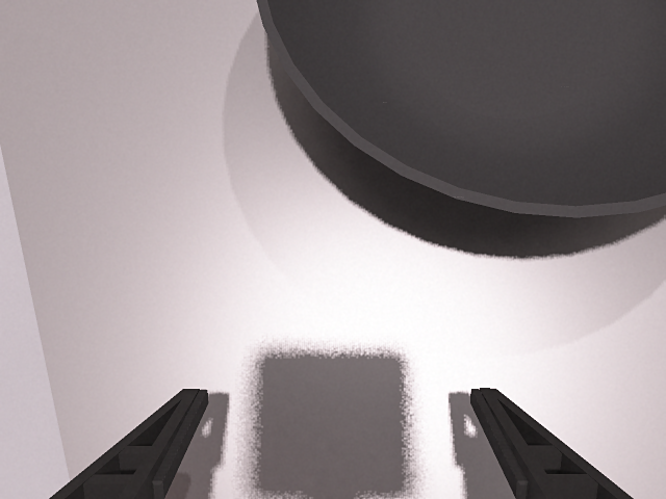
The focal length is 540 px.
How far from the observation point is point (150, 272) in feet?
0.599

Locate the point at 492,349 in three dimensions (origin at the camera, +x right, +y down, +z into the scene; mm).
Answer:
(51, 32, 171)

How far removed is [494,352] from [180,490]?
4.21 inches

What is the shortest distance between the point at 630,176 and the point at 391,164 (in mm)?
72

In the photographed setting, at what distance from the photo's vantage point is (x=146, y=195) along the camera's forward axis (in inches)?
7.45

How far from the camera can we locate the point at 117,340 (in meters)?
0.178

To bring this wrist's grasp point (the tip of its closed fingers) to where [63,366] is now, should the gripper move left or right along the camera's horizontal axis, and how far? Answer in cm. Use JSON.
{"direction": "left", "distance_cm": 9.0}

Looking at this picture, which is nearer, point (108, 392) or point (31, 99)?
point (108, 392)

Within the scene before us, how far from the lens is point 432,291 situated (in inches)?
6.92

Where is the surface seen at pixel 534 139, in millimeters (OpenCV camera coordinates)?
(68, -37, 181)

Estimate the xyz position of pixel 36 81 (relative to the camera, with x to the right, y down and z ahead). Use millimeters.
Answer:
(-112, -63, 203)

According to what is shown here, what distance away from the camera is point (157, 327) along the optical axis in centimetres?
17.8

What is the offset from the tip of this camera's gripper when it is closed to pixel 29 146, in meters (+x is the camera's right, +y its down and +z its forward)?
(-0.113, -0.075, 0.060)

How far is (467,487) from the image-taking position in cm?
16.1

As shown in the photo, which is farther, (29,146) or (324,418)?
(29,146)

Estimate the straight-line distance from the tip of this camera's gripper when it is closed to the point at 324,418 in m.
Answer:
0.036

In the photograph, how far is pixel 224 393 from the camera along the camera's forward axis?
6.76 inches

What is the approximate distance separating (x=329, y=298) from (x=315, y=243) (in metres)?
0.019

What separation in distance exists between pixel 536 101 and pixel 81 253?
16.6 centimetres

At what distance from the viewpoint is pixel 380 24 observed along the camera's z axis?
194 millimetres

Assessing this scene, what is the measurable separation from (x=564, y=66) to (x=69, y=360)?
0.645 ft

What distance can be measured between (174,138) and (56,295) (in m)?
0.068

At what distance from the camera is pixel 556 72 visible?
0.188m

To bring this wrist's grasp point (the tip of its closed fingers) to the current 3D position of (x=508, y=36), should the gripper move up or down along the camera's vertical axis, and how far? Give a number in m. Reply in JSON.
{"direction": "up", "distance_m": 0.113}

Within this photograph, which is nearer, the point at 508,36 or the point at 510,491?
the point at 510,491
